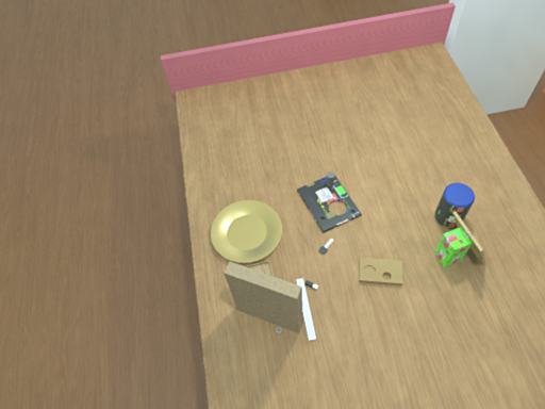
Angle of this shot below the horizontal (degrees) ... 57°
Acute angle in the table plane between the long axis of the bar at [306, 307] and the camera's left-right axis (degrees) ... 81°
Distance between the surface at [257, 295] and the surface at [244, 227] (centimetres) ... 30.6 centimetres
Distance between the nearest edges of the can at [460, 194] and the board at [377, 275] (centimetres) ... 15.6 centimetres
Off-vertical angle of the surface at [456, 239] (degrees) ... 89°
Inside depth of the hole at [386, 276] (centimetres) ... 1.2 centimetres
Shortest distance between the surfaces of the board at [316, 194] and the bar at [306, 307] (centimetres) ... 14.2 centimetres
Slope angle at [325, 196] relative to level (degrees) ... 1°
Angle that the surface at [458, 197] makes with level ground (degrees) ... 0°
